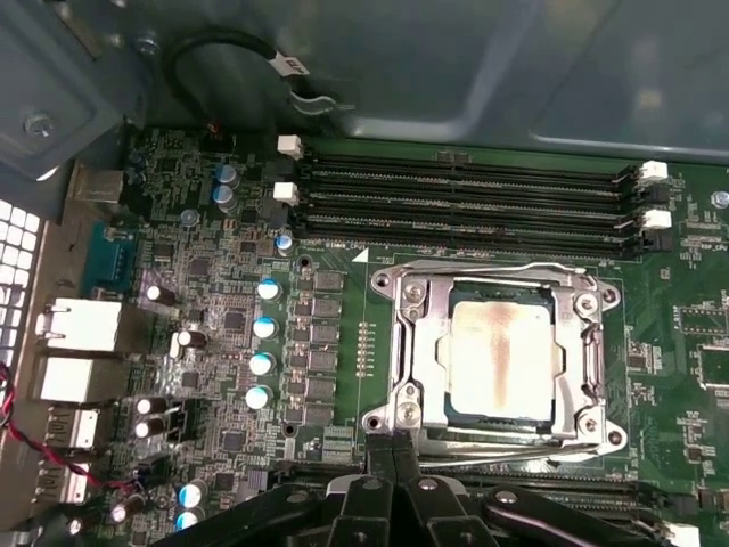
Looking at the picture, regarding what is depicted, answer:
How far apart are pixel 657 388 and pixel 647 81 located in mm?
116

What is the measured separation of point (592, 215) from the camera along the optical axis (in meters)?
0.190

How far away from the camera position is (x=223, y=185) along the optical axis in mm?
185

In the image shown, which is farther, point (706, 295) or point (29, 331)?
point (706, 295)

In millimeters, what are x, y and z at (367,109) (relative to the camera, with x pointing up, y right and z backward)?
(69, 2, -184)

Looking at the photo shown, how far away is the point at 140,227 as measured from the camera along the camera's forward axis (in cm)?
18.7

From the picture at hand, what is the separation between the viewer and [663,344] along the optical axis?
0.600 ft

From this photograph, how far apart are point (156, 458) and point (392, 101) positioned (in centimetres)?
16.2

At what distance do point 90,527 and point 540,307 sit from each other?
0.607 feet

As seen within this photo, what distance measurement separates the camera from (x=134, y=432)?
0.525 feet

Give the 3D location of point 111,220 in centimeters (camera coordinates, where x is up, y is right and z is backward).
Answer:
(2.4, -10.2, -18.3)

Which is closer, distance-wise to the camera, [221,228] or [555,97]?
[555,97]

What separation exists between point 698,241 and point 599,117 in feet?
0.237

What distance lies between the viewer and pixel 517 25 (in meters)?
0.132

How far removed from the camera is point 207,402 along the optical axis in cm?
17.4

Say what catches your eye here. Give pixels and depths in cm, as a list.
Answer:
- green circuit board [342, 227]: 18.5 cm
- capacitors [263, 326]: 17.2 cm
- cpu cover [417, 331]: 17.6 cm

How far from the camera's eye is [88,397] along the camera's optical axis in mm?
149
